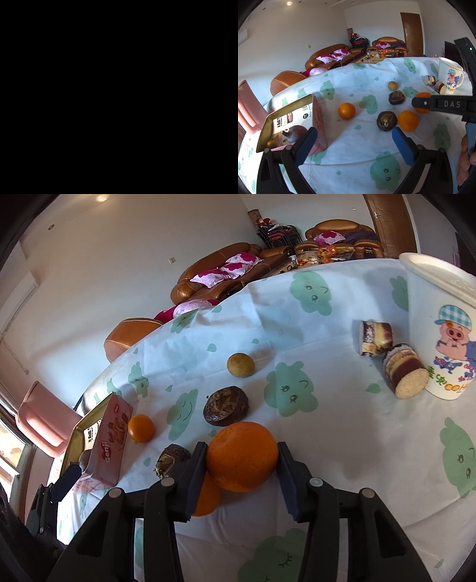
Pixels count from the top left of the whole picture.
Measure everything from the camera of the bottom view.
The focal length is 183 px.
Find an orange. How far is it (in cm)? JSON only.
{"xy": [243, 456], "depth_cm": 9.5}
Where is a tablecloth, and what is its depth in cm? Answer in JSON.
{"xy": [327, 433], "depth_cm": 12.0}
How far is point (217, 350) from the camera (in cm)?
22.0
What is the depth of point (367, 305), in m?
0.142
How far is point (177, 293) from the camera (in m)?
2.125
